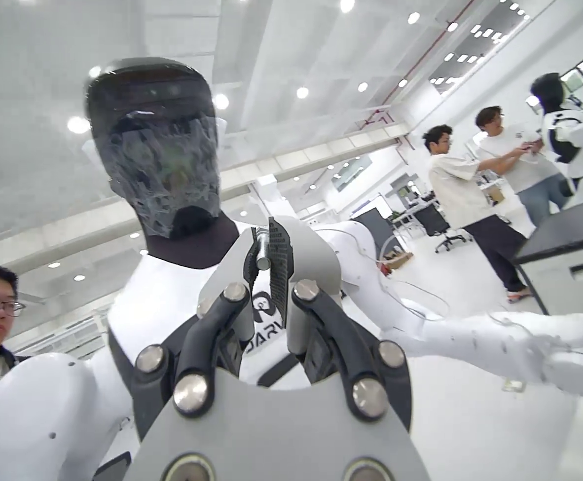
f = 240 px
(1) which one is more distant the spot at pixel (509, 80) or the spot at pixel (386, 155)
Solution: The spot at pixel (386, 155).
(2) Estimate the camera's range to the spot at pixel (483, 70).
Solution: 15.1 ft.
(3) How far does the spot at pixel (102, 283) lie from the point of view of this shot?
Solution: 15.5 ft.
